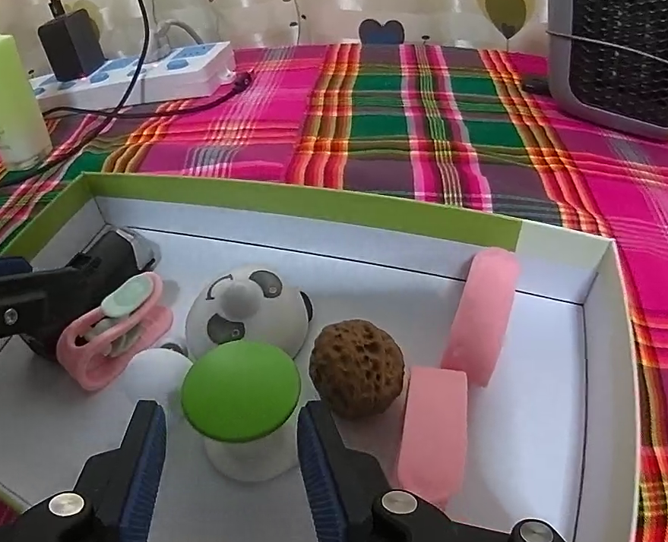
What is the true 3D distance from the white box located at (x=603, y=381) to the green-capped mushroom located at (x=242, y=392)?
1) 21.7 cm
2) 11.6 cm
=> 2
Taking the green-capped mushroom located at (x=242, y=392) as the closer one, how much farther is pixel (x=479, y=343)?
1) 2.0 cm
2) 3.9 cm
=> 1
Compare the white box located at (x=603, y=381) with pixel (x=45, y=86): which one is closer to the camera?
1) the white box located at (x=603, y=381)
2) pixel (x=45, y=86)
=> 1
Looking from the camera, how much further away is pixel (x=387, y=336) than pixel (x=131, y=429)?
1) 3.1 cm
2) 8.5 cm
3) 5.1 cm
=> 3
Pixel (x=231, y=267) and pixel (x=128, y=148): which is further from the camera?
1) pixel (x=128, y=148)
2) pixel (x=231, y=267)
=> 1
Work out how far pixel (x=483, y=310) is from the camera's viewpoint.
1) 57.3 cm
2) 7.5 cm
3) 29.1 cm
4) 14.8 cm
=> 4
